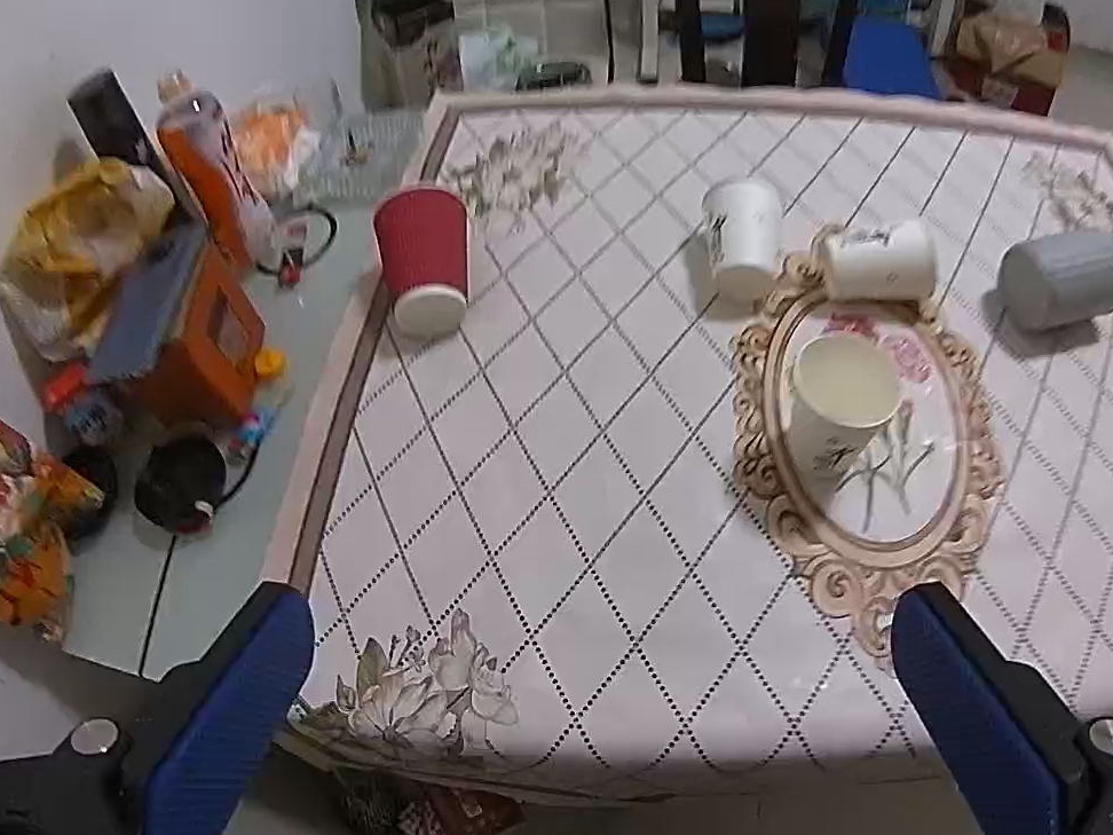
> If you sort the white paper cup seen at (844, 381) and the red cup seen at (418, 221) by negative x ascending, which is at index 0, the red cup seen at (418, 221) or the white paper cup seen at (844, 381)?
The white paper cup.
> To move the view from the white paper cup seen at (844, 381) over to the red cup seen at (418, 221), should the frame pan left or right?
Left.
